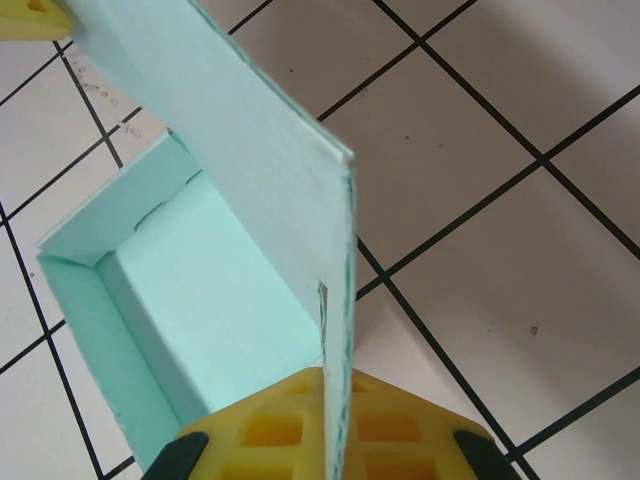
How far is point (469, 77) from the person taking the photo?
219 millimetres

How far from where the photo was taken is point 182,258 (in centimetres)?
24.3

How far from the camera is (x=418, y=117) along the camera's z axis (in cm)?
22.3

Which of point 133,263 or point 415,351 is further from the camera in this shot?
point 133,263

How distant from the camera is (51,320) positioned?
26.0 cm

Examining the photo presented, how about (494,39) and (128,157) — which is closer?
(494,39)

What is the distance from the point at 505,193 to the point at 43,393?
0.30 metres

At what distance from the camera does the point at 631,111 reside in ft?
0.64

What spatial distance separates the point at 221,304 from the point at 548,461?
17.9cm

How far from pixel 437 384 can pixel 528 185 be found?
10.9cm

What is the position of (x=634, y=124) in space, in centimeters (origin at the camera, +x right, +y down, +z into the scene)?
(15.4, -5.9, 19.2)

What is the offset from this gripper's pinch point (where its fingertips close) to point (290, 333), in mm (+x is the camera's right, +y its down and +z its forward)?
(-18, 14, 121)

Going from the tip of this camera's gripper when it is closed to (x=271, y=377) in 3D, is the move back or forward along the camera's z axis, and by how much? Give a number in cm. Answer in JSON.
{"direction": "forward", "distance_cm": 11.9}

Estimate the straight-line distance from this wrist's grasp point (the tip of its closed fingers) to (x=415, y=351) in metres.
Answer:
0.12

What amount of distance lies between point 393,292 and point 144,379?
5.90 inches

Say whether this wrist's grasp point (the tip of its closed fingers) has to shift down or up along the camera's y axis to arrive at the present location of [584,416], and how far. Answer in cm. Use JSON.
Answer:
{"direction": "down", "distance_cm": 4.1}

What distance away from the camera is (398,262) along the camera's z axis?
20.8 cm

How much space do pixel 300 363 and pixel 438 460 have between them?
6.23 inches

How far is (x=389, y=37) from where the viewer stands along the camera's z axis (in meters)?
0.24

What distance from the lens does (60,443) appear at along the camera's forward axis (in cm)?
23.8

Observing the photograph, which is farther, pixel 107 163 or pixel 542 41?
pixel 107 163

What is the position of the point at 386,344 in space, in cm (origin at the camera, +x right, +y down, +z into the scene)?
(3.4, 5.1, 20.1)

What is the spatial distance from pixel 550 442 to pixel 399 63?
211 mm

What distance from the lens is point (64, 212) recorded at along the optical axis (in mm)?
277

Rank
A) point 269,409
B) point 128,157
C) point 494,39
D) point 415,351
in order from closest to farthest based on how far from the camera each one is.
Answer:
point 269,409, point 415,351, point 494,39, point 128,157

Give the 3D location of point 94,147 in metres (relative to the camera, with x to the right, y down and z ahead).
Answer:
(-0.163, -0.070, 0.283)

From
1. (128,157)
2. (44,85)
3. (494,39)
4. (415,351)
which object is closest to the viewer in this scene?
(415,351)
